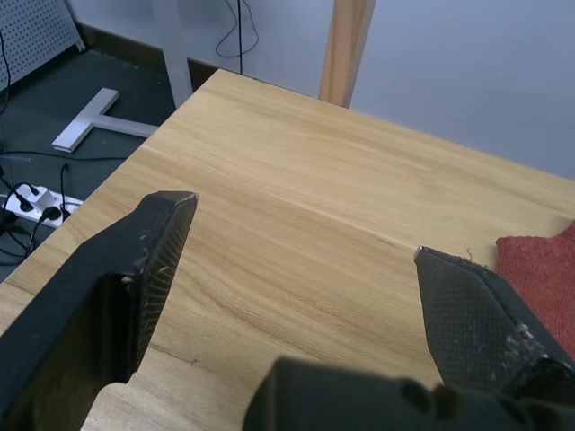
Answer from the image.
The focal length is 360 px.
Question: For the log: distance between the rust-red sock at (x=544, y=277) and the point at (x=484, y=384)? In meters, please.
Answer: 0.129

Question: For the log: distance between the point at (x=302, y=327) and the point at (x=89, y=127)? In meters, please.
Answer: 1.634

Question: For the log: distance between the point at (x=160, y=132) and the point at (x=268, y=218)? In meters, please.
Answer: 0.131

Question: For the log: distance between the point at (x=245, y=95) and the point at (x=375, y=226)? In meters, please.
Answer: 0.177

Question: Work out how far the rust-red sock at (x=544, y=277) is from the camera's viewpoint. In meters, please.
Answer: 0.165

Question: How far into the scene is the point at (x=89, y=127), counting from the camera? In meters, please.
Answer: 1.499

